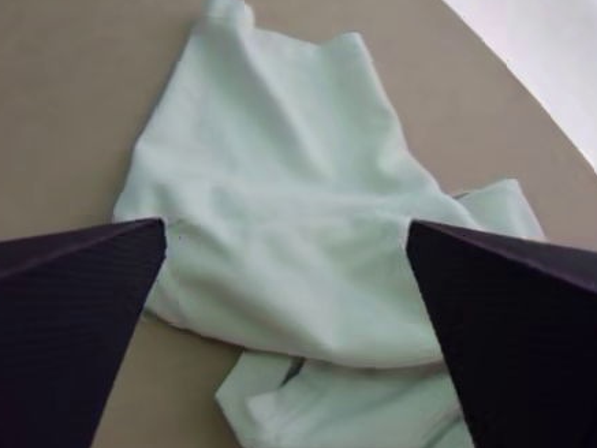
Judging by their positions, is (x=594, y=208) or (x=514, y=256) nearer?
(x=514, y=256)

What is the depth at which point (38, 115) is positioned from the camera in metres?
0.297

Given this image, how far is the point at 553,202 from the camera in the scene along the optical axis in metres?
0.416

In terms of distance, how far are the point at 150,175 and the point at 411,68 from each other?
0.910 ft

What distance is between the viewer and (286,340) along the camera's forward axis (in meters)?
0.283

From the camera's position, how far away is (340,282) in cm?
29.9

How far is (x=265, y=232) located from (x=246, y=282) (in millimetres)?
40

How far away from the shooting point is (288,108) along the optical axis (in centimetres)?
35.9

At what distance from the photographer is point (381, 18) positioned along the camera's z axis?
460mm

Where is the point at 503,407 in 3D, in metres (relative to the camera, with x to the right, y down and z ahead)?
(0.037, 0.036, 0.076)

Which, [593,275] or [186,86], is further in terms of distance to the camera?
[186,86]

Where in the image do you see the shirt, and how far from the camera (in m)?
(275, 129), 0.353 m

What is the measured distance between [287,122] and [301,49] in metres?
0.090

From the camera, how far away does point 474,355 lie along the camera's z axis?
0.284ft

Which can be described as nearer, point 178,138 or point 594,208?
point 178,138

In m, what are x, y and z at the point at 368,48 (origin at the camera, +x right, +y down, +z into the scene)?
(0.069, -0.168, 0.429)

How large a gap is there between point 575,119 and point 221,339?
1.685 feet

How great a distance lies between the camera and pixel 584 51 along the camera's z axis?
47.2 centimetres
